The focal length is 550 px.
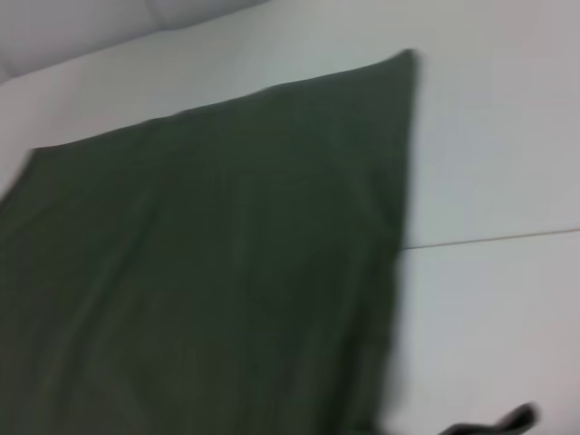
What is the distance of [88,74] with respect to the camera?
3.070 feet

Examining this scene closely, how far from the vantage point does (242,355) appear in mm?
353

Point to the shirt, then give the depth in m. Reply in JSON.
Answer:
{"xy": [208, 255], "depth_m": 0.447}

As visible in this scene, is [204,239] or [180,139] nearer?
[204,239]

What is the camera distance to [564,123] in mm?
412

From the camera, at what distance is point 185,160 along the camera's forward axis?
582mm

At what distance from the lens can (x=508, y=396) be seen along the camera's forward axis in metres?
0.28

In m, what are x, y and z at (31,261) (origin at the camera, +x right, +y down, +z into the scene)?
(-0.258, 0.040, 0.542)

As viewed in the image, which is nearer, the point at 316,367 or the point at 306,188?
the point at 316,367

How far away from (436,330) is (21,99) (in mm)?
901

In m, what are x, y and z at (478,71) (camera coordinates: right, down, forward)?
(0.168, -0.137, 0.508)

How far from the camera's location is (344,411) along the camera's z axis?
30.2cm

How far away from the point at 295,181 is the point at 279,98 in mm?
169

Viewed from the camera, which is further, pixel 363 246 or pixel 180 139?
pixel 180 139

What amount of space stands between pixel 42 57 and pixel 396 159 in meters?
0.88

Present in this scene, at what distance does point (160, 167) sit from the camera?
1.939ft

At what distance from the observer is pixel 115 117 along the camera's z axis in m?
0.75

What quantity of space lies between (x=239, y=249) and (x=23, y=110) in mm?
669
